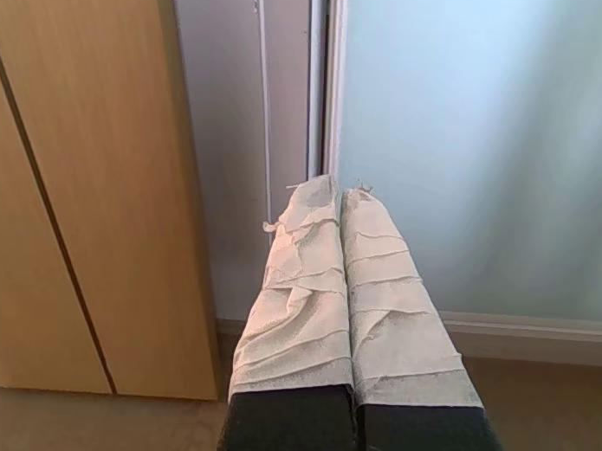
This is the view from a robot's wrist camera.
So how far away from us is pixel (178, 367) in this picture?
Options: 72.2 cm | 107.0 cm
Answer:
72.2 cm
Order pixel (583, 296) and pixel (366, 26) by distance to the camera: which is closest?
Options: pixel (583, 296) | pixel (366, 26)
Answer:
pixel (366, 26)
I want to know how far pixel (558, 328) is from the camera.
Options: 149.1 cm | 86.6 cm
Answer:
86.6 cm
